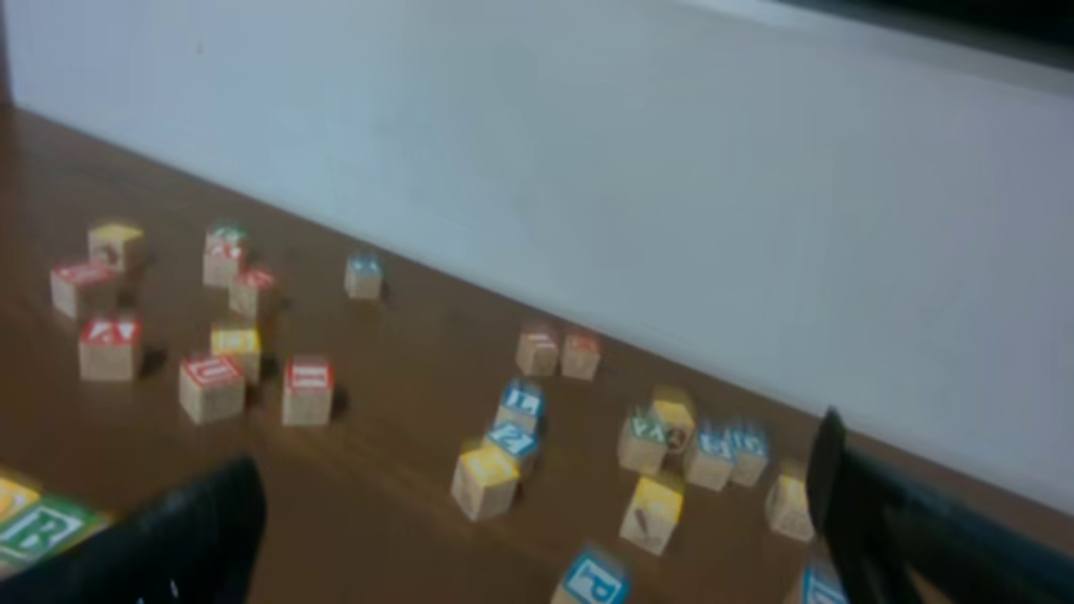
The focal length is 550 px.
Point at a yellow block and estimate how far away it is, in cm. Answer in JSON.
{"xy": [658, 497], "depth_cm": 35.5}
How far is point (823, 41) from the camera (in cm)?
49.1
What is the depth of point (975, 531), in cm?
6.4
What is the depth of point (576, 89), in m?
0.566
